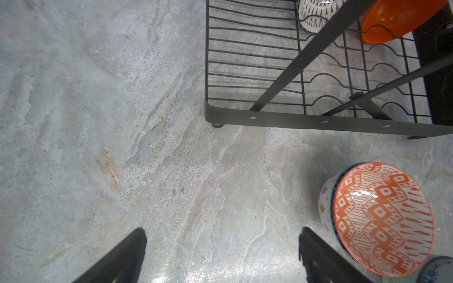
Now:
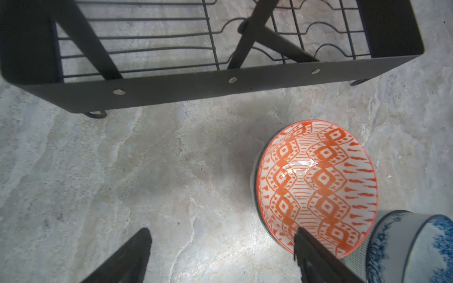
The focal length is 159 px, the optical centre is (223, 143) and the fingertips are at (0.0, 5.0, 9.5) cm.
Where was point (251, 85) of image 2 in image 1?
[334, 127]
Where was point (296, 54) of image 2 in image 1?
[378, 113]
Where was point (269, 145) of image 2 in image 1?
[345, 175]
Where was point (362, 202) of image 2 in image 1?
[417, 238]
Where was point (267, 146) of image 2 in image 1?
[343, 175]
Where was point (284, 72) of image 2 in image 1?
[362, 123]
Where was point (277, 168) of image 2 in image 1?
[340, 194]
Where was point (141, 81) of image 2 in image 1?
[271, 114]
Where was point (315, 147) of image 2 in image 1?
[376, 185]
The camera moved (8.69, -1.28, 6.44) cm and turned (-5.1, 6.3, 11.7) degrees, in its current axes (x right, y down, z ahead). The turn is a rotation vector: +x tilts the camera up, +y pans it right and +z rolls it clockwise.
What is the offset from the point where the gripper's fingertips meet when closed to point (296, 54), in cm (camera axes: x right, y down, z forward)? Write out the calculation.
In image 1: (378, 113)
Lens distortion: small
With the camera's turn undone = (378, 113) rotated by (5.1, -6.3, -11.7) degrees = (341, 74)
Parallax in x = 341 - 296 = 45 px
Pixels from centre = 341 - 223 = 118 px
Depth = (focal length · move right - pixels from centre · move ahead) / parallax = (159 · 8.69 - 118 · 6.44) / 45 = (1381.71 - 759.92) / 45 = 621.79 / 45 = 13.8 cm
Right of the camera ≈ 6.4 cm
Down from the camera ≈ -7.3 cm
From the fingertips = (right, down, depth) - fingertips = (6.4, -7.3, 13.8) - (0.0, 5.0, 9.5) = (6.4, -12.3, 4.3) cm
Between the fingers? no
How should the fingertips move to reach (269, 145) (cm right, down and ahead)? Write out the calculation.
In image 1: (345, 175)
Lens distortion: small
With the camera's turn undone = (345, 175) rotated by (5.1, -6.3, -11.7) degrees = (321, 137)
Parallax in x = 321 - 269 = 52 px
Pixels from centre = 321 - 223 = 98 px
Depth = (focal length · move right - pixels from centre · move ahead) / parallax = (159 · 8.69 - 98 · 6.44) / 52 = (1381.71 - 631.12) / 52 = 750.59 / 52 = 14.4 cm
Right of the camera = (x - centre x) · depth / focal length = (269 - 223) · 14.4 / 159 = 4.2 cm
Down from the camera = (y - centre y) · depth / focal length = (145 - 143) · 14.4 / 159 = 0.2 cm
From the fingertips = (right, down, depth) - fingertips = (4.2, 0.2, 14.4) - (0.0, 5.0, 9.5) = (4.2, -4.8, 4.9) cm
Between the fingers? no
